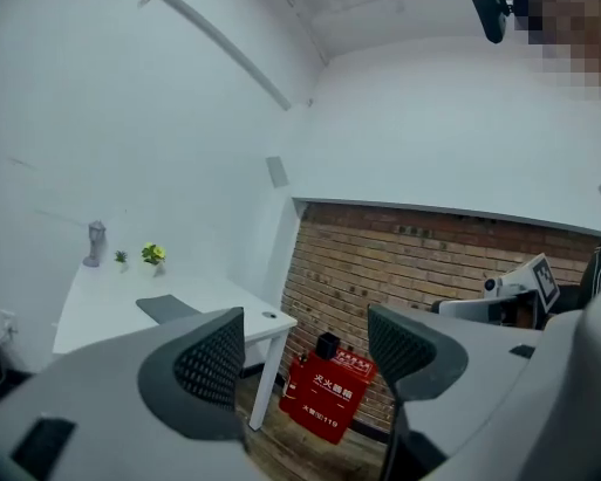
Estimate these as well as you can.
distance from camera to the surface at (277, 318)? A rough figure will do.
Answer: 28 inches
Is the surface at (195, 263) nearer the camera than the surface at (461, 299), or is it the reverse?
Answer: the surface at (461, 299)
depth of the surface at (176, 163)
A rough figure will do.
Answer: 28 inches
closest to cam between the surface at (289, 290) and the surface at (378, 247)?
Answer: the surface at (378, 247)
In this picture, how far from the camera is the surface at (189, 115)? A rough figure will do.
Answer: 27 inches
